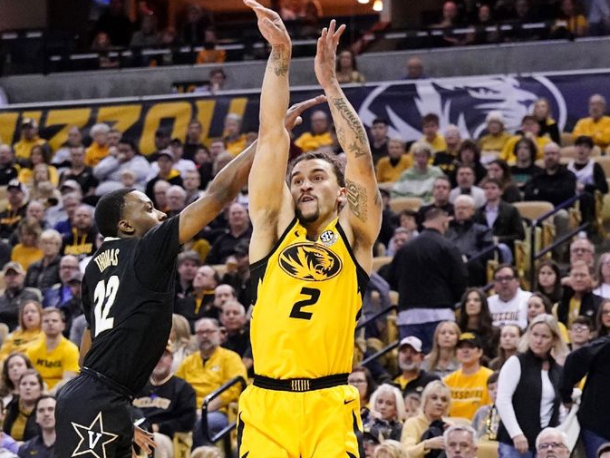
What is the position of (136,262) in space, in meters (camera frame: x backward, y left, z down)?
(-6.56, 0.77, 0.15)

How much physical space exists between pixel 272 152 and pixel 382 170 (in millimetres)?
10437

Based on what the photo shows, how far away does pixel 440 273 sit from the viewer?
42.2 feet

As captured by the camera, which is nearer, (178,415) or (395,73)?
(178,415)

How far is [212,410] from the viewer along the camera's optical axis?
39.2ft

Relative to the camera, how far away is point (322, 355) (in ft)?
20.8

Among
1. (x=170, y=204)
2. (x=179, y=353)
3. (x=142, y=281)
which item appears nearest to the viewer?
(x=142, y=281)

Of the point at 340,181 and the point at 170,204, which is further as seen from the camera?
the point at 170,204

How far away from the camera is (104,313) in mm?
6565

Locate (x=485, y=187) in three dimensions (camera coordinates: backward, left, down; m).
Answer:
(-14.71, -1.85, -0.43)

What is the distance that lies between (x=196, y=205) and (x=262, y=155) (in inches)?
14.9

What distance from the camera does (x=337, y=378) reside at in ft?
21.0

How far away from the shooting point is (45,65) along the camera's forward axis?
22857 mm

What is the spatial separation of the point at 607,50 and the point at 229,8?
13.3 m

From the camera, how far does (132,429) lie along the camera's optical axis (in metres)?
6.56

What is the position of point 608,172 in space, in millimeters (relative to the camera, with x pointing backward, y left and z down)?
(-16109, -3405, -630)

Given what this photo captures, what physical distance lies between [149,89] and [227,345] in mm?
9819

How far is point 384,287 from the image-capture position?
1363 centimetres

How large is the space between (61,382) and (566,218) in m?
5.69

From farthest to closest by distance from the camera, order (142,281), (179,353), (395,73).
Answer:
(395,73) → (179,353) → (142,281)

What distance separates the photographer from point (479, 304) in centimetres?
1233

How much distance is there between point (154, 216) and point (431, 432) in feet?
14.5

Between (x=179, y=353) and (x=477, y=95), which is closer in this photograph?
(x=179, y=353)
